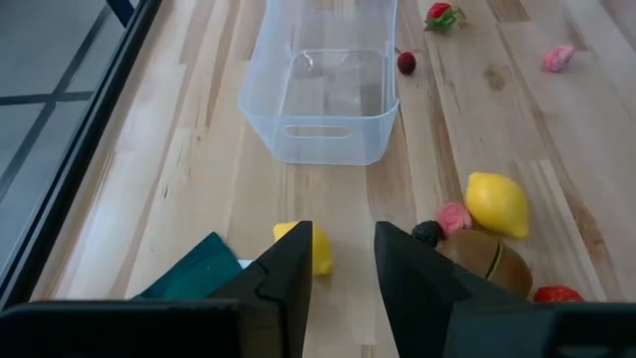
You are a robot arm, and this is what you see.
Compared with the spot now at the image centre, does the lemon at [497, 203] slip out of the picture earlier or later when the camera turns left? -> Earlier
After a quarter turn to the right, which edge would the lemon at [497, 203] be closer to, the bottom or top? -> Bottom
